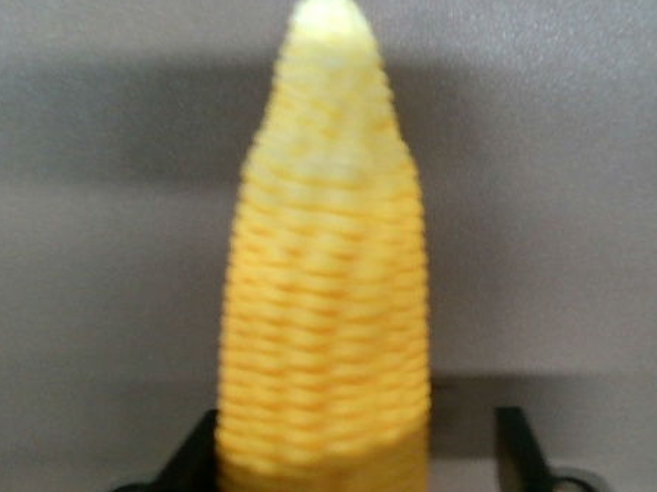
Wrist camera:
What distance is the corn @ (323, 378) from the robot's fingertips? Use a full sentence. The gap between the jaw tips and the corn is about 5.4 cm.
